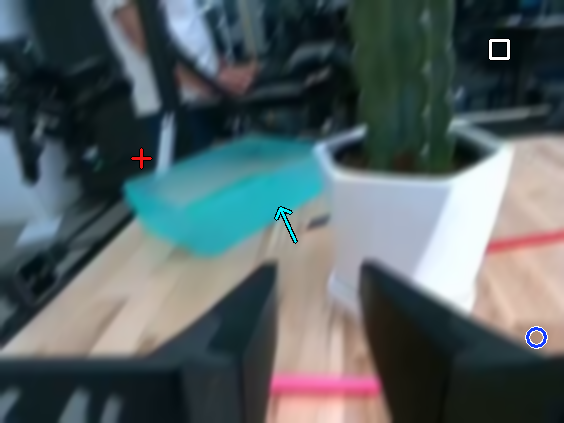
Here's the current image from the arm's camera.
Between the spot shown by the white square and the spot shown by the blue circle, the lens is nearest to the spot shown by the blue circle.
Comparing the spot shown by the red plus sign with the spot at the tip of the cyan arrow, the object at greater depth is the spot shown by the red plus sign.
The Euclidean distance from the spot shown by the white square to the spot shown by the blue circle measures 302.8 centimetres.
